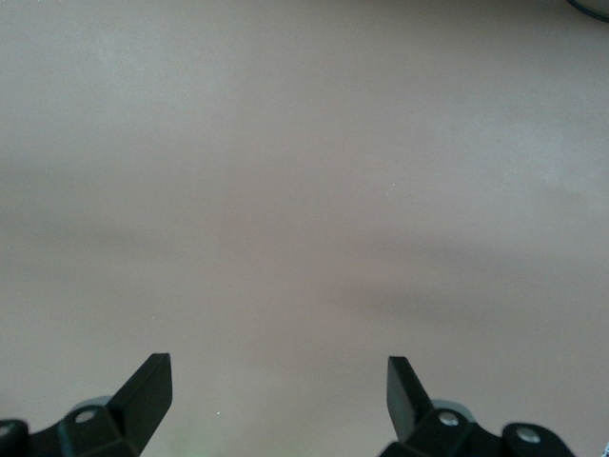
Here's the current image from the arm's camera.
Determine whether the spot at pixel <575, 43> is positioned farther from the camera than the spot at pixel <226, 426>. Reply YES or NO. Answer: NO
How far is the spot at pixel <450, 162> located from the spot at pixel <226, 426>? [millimetres] No need to be exact. Tell me briefly. Answer: It comes to 581 mm.
Can you tell how far the spot at pixel <416, 188> is from the camera? [millimetres] No need to be exact. Tell me briefly. Answer: It's roughly 555 mm from the lens.
ok so the spot at pixel <260, 79> and the spot at pixel <310, 354>, which one is further away from the camera in this shot
Tell me briefly. Answer: It's the spot at pixel <310, 354>.
How far is the spot at pixel <575, 43> from the spot at pixel <132, 194>? [millimetres] No need to be exact. Tell me briefly. Answer: approx 673 mm
If I'm looking through this camera, how far away is the spot at pixel <132, 194>? [millimetres] No need to be exact. Tell me briefly. Answer: Somewhere near 557 mm.
Depth to the spot at pixel <450, 162>, please. [millimetres] No need to be exact. Tell me briefly. Answer: The spot at pixel <450, 162> sits about 546 mm away.
